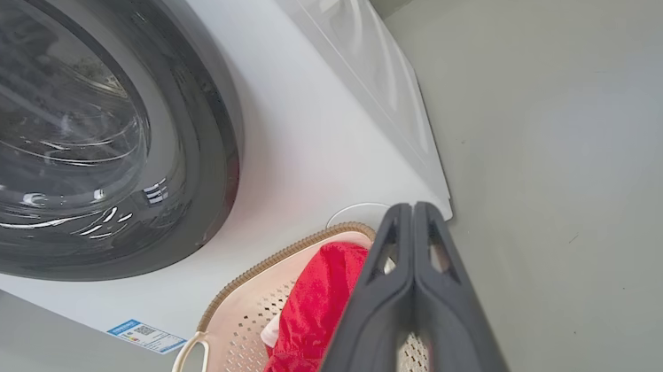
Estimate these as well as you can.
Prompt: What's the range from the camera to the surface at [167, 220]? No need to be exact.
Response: 51 cm

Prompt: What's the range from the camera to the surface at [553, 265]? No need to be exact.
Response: 46 cm

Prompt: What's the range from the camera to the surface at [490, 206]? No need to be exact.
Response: 56 cm

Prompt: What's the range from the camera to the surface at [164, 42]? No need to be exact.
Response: 36 cm

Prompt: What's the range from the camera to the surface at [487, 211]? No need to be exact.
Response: 56 cm

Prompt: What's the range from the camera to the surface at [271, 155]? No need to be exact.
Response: 49 cm

